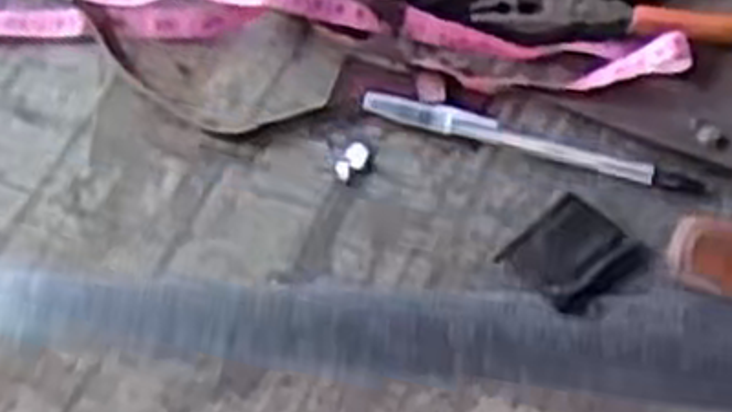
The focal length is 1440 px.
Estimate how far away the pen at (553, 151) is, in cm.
62.8
